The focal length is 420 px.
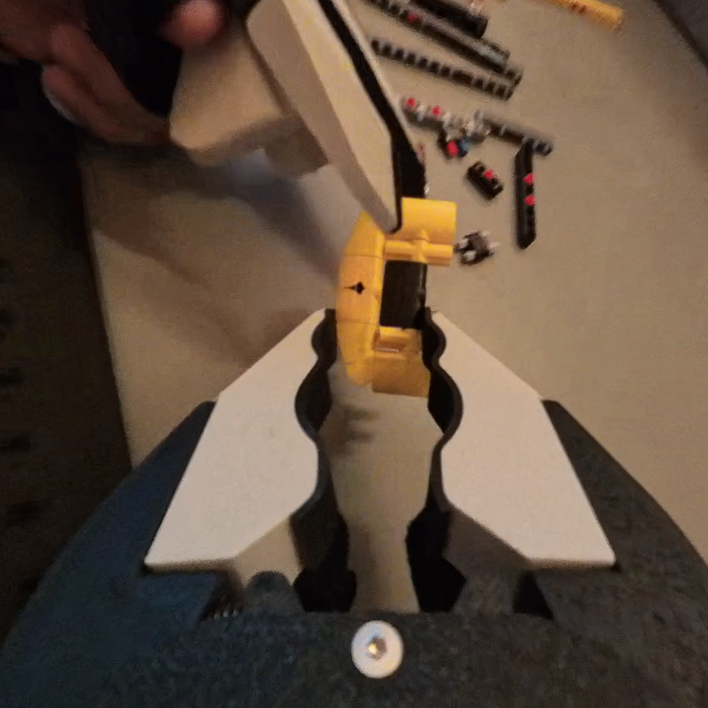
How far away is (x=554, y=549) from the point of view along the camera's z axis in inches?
2.42

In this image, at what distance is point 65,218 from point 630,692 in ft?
0.70

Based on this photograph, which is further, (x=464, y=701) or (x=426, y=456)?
(x=426, y=456)

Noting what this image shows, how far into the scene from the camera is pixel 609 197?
0.27 meters

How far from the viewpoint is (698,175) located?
30.1 centimetres

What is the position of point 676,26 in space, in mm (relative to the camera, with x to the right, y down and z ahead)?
(298, -300, 368)

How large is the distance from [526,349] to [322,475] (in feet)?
0.56

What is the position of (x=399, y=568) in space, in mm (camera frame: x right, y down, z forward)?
(19, 86, 166)

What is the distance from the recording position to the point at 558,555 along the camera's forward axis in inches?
2.39

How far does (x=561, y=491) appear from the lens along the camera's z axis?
0.07m

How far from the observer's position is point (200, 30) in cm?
12.0

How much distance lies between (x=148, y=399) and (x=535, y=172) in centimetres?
25.4

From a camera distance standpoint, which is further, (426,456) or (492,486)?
(426,456)

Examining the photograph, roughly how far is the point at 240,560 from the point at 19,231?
160 millimetres

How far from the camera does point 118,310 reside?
0.587ft

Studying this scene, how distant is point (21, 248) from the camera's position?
0.525 ft
